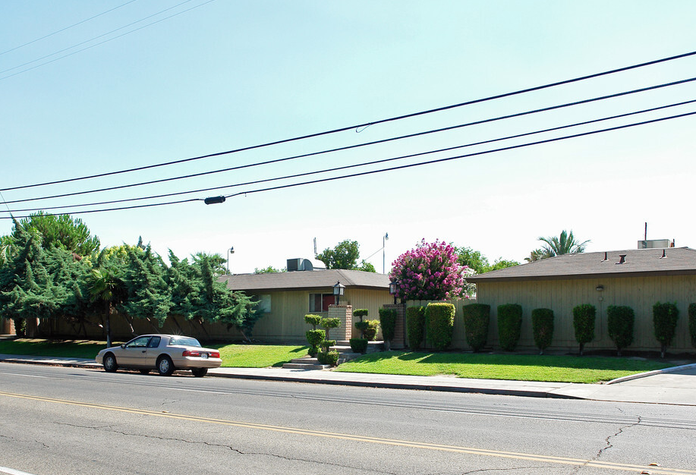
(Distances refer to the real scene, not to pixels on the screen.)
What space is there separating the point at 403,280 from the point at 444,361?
9844 millimetres

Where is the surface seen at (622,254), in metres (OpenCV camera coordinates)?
(10.44, 0.67, 24.43)

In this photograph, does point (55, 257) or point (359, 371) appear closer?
point (359, 371)

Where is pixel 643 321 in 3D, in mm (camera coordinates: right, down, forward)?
(9993, 2858, 21650)

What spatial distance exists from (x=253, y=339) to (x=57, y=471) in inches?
1057

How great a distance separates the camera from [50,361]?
29.6 metres

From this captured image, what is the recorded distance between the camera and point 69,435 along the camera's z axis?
30.6 ft

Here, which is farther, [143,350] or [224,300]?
[224,300]

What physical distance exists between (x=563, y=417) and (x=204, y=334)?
26.7 meters

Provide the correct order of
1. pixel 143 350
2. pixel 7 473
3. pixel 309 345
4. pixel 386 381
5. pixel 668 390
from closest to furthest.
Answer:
1. pixel 7 473
2. pixel 668 390
3. pixel 386 381
4. pixel 143 350
5. pixel 309 345

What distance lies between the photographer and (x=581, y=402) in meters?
13.9

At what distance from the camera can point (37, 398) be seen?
13.9 meters

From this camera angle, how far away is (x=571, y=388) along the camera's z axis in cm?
1609

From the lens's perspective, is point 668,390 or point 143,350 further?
point 143,350

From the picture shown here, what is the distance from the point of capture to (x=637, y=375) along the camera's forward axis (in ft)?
58.3

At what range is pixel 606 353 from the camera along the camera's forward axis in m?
21.6

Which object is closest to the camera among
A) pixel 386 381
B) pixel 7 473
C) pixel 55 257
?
pixel 7 473

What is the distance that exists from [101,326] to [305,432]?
1353 inches

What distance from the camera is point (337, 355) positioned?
920 inches

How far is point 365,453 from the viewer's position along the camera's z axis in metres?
8.12

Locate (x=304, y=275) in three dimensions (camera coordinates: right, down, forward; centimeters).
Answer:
(-242, 213, 3563)

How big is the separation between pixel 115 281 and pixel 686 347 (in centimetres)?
2669

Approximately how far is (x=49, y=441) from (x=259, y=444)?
119 inches
